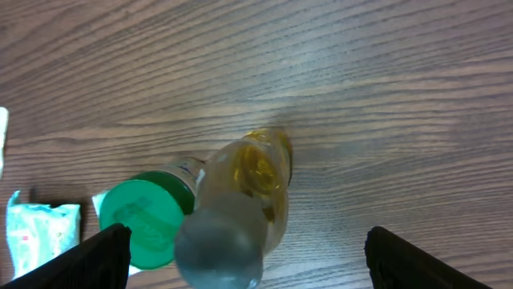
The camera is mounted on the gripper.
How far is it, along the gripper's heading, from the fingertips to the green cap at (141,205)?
approximately 71 millimeters
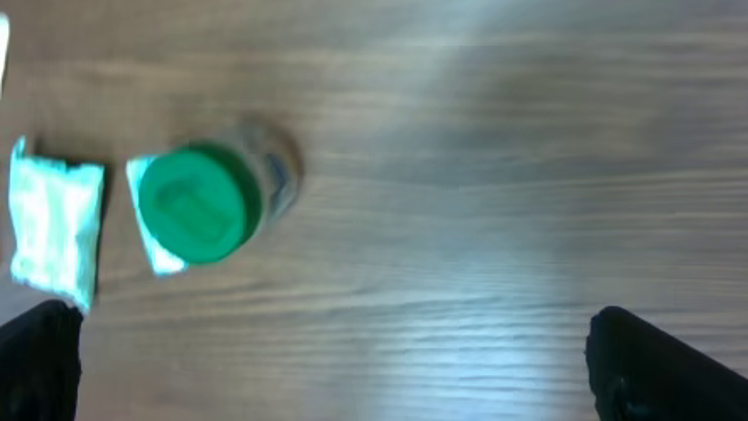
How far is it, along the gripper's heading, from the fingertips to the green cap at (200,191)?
approximately 179 millimeters
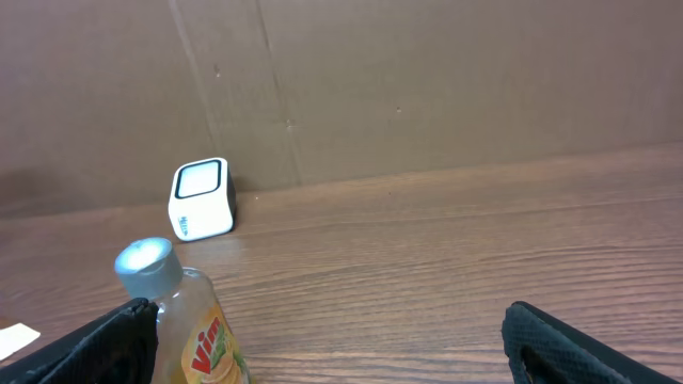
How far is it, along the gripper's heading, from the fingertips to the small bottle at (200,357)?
approximately 77 millimeters
